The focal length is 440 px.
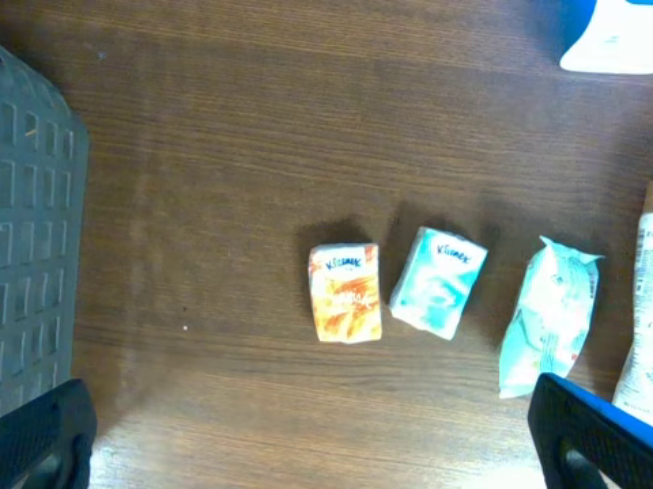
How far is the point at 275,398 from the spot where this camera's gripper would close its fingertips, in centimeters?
30.3

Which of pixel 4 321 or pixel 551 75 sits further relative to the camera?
pixel 551 75

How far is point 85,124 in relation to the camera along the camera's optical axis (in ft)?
1.21

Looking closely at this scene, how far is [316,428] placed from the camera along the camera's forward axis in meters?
0.38

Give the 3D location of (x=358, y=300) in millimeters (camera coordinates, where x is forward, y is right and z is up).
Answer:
(347, 25, -44)

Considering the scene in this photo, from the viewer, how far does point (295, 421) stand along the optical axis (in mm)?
379

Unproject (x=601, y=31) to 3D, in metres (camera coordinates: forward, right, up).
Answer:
(0.305, 0.189, 0.146)

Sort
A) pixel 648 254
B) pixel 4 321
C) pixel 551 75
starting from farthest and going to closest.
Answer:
pixel 551 75 → pixel 648 254 → pixel 4 321

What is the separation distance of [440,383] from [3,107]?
1.203 feet

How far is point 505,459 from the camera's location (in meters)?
0.38

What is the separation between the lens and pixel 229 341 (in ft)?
1.24

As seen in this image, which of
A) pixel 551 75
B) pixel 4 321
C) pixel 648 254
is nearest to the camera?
pixel 4 321

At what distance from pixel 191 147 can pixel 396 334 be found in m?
0.23

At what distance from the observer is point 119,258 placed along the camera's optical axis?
1.231 ft

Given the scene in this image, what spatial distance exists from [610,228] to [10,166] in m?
0.44

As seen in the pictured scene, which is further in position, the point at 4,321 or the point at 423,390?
the point at 423,390

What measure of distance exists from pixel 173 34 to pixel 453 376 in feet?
1.22

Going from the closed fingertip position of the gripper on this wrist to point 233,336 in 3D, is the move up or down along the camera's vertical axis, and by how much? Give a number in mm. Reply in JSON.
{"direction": "down", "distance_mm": 45}

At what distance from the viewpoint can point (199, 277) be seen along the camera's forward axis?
37.5 cm

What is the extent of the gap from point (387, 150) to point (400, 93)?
0.05 m

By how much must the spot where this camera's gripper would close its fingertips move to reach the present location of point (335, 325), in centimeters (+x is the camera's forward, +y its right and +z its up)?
(25.5, 1.0, -3.0)

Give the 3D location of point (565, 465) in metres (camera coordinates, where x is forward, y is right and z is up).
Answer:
(0.083, 0.045, -0.042)

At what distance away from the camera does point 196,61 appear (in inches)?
14.42

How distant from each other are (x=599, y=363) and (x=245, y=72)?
15.07 inches

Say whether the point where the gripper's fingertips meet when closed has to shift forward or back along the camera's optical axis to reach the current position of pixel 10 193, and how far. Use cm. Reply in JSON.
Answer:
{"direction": "forward", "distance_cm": 16.5}

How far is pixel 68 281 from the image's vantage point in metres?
0.35
